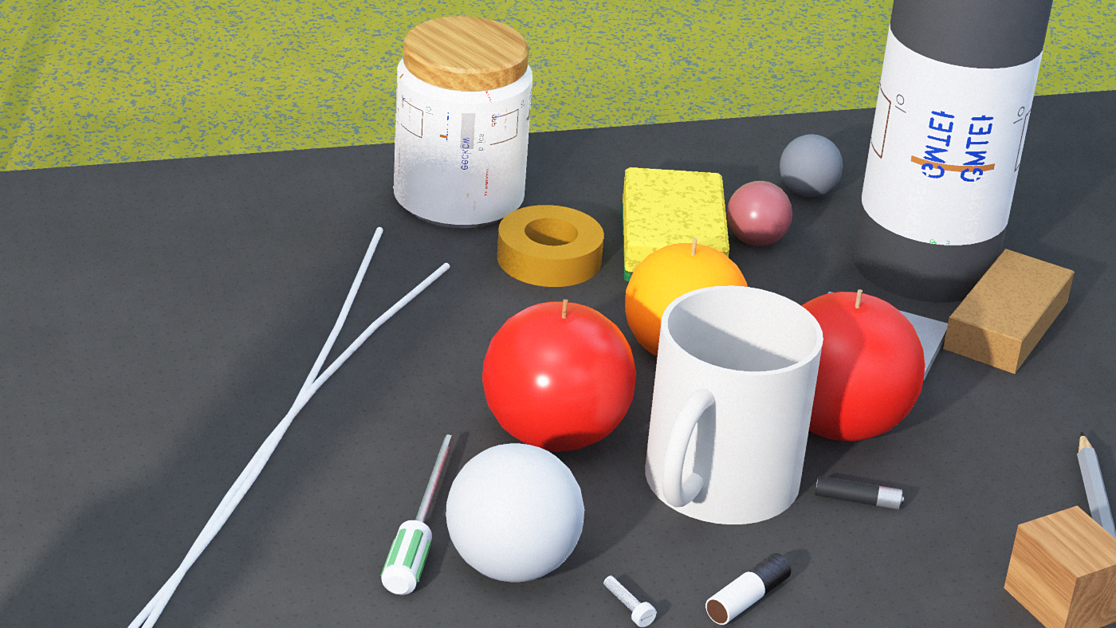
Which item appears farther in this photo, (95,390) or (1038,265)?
(1038,265)

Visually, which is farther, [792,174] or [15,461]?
[792,174]

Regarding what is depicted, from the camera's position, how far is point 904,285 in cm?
134.1

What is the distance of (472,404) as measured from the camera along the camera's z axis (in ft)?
4.01

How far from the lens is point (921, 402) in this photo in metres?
1.25

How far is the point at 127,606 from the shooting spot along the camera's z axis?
106.5 cm

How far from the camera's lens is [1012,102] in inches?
50.31

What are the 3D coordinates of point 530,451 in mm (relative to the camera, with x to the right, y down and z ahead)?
(-13, 66, 1079)

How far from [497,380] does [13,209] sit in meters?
0.37

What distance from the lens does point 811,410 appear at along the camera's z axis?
118.4cm

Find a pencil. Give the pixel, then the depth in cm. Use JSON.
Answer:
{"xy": [1094, 486], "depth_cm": 118.1}

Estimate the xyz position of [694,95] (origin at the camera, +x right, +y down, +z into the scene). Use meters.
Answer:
(0.177, -0.284, 2.929)

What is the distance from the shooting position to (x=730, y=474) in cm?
113.2

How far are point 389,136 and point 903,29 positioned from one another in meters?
1.56

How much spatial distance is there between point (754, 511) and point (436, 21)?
39.4 centimetres

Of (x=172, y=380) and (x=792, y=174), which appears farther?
(x=792, y=174)

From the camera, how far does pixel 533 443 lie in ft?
3.84

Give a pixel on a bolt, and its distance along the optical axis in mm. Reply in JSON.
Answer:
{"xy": [638, 610], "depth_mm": 1072}

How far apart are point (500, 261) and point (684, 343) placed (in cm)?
20.3
